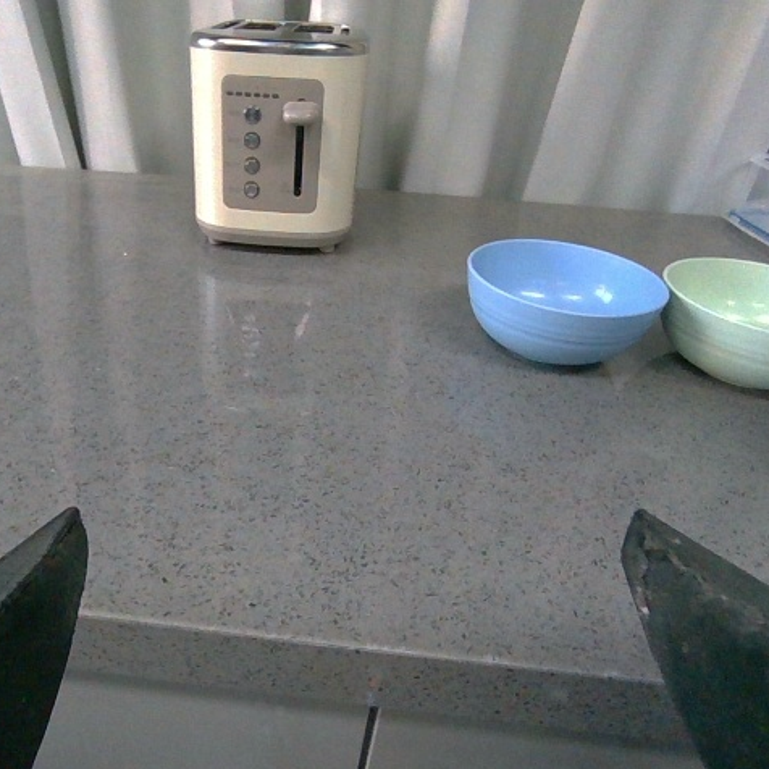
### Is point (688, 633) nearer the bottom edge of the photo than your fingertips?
yes

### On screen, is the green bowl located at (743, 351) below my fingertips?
no

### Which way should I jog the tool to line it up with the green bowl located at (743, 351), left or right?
right

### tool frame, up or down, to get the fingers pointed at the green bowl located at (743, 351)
down

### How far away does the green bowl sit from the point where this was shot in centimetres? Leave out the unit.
39.5

